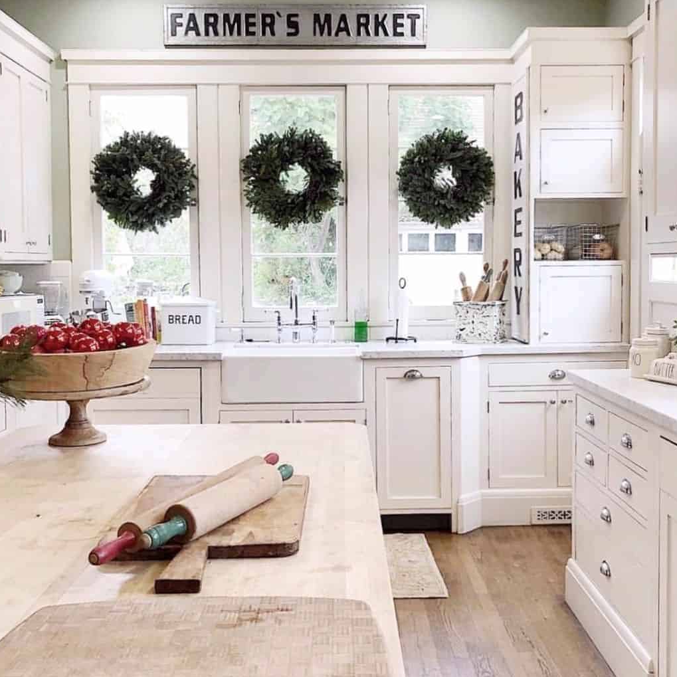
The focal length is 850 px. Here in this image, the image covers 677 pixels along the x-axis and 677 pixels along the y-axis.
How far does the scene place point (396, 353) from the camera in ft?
13.2

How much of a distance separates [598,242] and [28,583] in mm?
3700

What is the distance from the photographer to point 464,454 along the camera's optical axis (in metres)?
4.14

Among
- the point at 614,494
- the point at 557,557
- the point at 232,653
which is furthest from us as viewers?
the point at 557,557

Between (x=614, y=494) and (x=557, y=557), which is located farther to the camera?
(x=557, y=557)

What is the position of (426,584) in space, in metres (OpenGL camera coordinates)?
(0.36, -1.01, -3.47)

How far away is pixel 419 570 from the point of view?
3632 mm

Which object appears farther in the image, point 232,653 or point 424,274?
point 424,274

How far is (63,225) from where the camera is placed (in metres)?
4.63

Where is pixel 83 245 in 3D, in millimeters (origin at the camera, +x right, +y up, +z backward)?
(-1387, 506, -4602)

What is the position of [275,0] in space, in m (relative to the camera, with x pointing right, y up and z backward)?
(-0.34, 1.82, -4.55)

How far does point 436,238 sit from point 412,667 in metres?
2.50

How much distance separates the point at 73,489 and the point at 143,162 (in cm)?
310

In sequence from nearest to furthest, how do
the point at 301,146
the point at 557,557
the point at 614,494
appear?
the point at 614,494 → the point at 557,557 → the point at 301,146

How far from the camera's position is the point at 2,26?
3884mm

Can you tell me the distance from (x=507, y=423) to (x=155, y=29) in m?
2.79

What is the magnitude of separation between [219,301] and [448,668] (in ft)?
8.16

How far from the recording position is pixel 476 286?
15.2ft

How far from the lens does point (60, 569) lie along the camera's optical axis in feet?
4.04

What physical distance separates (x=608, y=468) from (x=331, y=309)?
87.3 inches

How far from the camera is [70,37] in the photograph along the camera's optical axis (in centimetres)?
455

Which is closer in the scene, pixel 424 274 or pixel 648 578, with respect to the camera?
pixel 648 578

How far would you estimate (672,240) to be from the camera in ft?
9.83
